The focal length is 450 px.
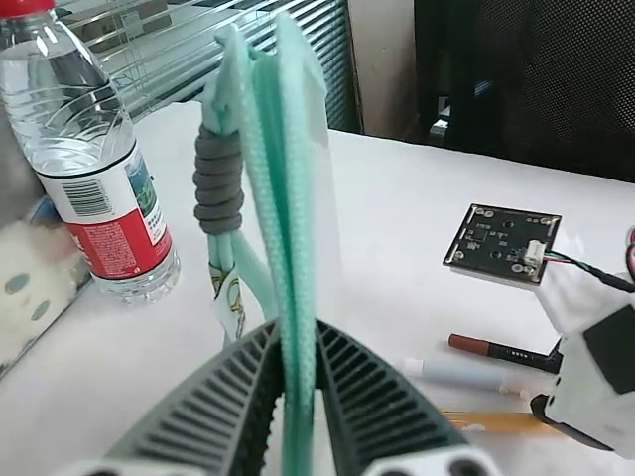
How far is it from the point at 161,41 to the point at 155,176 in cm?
27.9

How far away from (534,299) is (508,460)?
126 mm

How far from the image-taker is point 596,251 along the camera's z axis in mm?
367

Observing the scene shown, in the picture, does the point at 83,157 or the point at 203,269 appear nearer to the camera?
the point at 83,157

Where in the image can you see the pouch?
[288,150]

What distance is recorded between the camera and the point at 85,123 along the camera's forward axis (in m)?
0.257

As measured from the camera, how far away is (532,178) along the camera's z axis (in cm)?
44.7

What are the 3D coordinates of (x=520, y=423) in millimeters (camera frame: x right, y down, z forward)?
(117, 107, 260)

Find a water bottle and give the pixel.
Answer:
(89, 169)

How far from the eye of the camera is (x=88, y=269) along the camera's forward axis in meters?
0.347

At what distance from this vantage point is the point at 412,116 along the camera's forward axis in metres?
1.241

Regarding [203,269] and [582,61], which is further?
[582,61]

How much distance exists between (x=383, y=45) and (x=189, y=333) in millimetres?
930

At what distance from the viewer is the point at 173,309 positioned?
346 millimetres

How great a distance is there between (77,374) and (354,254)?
0.730 ft

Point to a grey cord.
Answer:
[219,179]

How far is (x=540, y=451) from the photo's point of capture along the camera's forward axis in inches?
9.86

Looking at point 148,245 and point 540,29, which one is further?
point 540,29

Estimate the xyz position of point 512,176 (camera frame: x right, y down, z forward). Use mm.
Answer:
(195, -63, 452)

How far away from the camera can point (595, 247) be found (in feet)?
1.212
